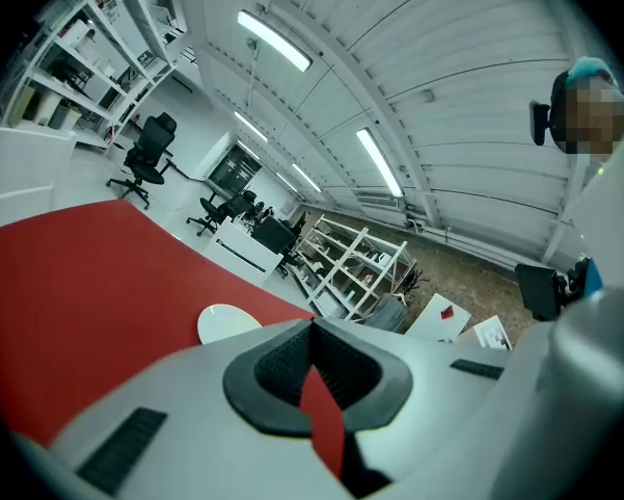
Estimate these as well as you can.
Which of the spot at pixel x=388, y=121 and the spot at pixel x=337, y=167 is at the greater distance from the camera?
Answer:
The spot at pixel x=337, y=167.
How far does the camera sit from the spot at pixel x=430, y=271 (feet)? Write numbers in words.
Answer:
Eight feet.
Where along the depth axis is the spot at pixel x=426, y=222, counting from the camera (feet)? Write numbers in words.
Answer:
Nine feet.
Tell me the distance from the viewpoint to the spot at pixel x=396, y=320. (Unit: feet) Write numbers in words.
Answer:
Seven feet.
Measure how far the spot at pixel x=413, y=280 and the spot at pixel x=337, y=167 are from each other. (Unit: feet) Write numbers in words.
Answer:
Ten feet.
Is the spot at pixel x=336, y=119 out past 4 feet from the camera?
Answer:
Yes.
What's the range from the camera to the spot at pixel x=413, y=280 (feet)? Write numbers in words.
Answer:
Seven feet.
